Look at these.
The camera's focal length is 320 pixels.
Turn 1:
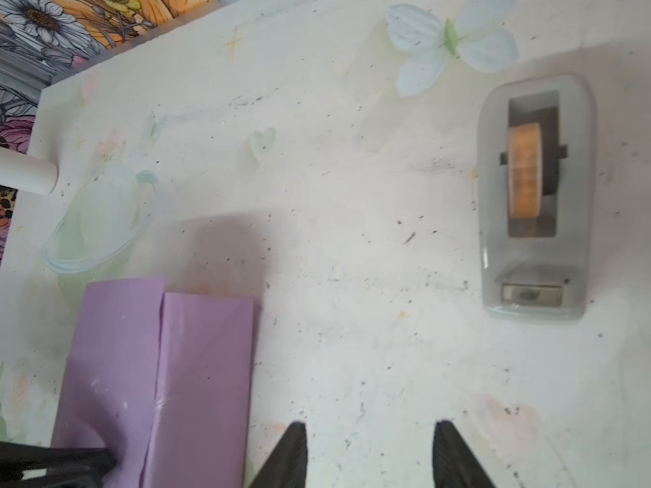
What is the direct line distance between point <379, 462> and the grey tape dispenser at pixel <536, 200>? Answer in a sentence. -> A straight line from point <379, 462> to the grey tape dispenser at pixel <536, 200> would be 0.18 metres long.
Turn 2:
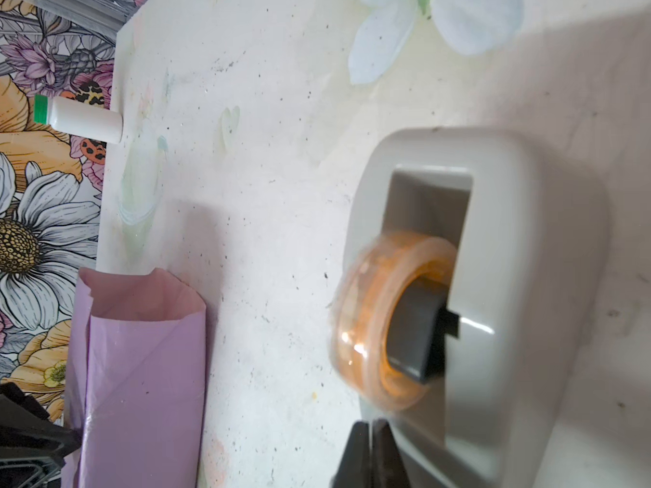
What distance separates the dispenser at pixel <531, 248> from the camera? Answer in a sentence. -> The camera is separated from the dispenser at pixel <531, 248> by 0.06 metres.
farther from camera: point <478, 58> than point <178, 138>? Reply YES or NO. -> NO
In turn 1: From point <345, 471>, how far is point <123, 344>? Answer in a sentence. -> distance from point <345, 471> to point <123, 344> is roughly 0.18 metres
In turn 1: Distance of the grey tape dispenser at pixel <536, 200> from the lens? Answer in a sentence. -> Looking through the camera, the grey tape dispenser at pixel <536, 200> is about 0.14 metres away.
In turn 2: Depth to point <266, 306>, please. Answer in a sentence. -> Point <266, 306> sits 0.22 metres from the camera.
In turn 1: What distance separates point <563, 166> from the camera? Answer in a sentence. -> Seen from the camera, point <563, 166> lies at a depth of 0.14 metres.
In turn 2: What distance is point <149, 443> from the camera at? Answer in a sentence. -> Along the camera's viewing axis, point <149, 443> is 0.26 metres out.
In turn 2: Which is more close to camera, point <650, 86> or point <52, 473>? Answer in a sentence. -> Looking at point <650, 86> and point <52, 473>, the camera sits closer to point <650, 86>.
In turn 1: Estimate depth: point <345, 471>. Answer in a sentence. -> The camera sees point <345, 471> at a depth of 0.22 metres.
